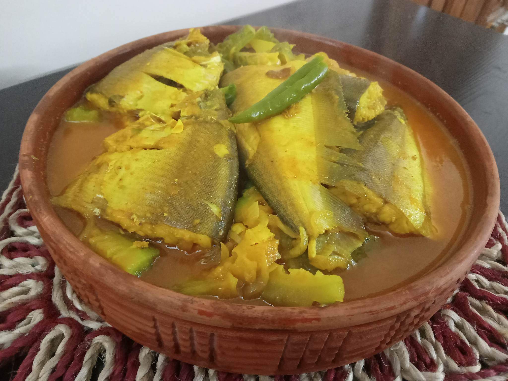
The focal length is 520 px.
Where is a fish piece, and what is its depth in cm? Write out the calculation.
Position in the image: (301, 161)
Edge pixels: (265, 66), (341, 266)
Size in the image = √((341 - 265)² + (266 - 66)²) = 214 px
Physical size ≈ 12.5 cm
Depth = focal length × physical size / size in the image = 520 × 12.5 / 214 = 30.4 cm
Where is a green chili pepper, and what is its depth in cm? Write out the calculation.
Position in the image: (285, 93)
Edge pixels: (232, 122), (325, 65)
Size in the image = √((325 - 232)² + (122 - 65)²) = 109 px
Physical size ≈ 6.8 cm
Depth = focal length × physical size / size in the image = 520 × 6.8 / 109 = 32.4 cm
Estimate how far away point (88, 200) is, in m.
0.300
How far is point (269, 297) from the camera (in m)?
0.267
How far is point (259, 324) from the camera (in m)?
0.241
